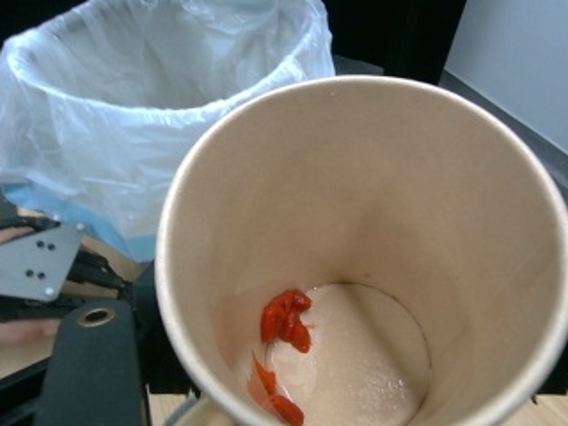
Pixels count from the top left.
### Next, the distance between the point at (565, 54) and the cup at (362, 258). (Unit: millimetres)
1505

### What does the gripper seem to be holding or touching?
a paper cup

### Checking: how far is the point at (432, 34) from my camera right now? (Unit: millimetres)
1365

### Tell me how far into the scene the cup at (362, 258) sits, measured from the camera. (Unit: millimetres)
158

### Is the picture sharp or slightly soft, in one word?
soft

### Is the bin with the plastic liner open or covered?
open at the top

